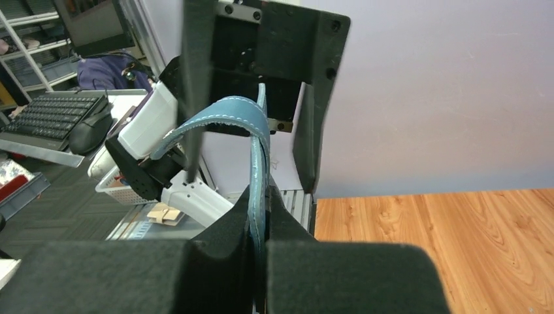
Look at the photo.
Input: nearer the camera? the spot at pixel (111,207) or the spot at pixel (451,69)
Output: the spot at pixel (451,69)
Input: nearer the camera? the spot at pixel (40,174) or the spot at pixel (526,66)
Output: the spot at pixel (526,66)
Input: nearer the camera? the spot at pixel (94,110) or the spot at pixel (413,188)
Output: the spot at pixel (94,110)
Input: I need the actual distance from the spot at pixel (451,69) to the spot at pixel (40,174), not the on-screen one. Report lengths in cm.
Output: 385.1 cm
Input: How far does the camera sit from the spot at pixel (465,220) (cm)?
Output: 61.0 cm
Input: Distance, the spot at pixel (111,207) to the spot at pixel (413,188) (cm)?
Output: 245.6 cm
